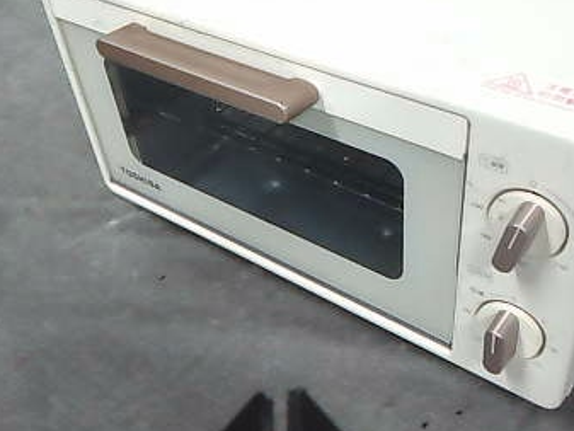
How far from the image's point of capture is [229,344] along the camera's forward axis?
50.2 cm

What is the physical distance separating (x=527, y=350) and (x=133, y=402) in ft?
0.781

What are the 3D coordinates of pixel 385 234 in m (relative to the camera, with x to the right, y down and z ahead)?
(0.054, 0.010, 0.421)

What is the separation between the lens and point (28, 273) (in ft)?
1.861

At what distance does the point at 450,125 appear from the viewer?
341mm

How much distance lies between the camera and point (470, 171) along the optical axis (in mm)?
349

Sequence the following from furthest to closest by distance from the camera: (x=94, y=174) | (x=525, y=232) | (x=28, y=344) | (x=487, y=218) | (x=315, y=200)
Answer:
(x=94, y=174) > (x=28, y=344) > (x=315, y=200) > (x=487, y=218) > (x=525, y=232)

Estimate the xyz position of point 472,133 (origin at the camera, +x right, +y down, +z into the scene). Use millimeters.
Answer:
(81, -36, 336)

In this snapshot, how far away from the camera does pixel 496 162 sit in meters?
0.336

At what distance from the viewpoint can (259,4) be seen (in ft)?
1.356

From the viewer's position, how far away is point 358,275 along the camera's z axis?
0.460 m

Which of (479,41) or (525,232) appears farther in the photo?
(479,41)

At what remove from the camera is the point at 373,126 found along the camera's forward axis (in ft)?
1.213

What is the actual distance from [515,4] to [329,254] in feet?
0.575

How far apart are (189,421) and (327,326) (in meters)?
0.109

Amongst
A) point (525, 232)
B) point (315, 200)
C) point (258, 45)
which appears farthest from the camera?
point (315, 200)

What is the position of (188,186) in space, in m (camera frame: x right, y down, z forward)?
(-0.068, -0.020, 0.527)

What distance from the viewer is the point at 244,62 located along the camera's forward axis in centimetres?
39.7

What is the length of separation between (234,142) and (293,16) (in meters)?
0.102

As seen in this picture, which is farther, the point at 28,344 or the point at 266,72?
the point at 28,344

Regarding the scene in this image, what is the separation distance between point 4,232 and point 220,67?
0.295 m

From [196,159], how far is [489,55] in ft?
0.714

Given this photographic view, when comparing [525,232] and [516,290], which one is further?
[516,290]
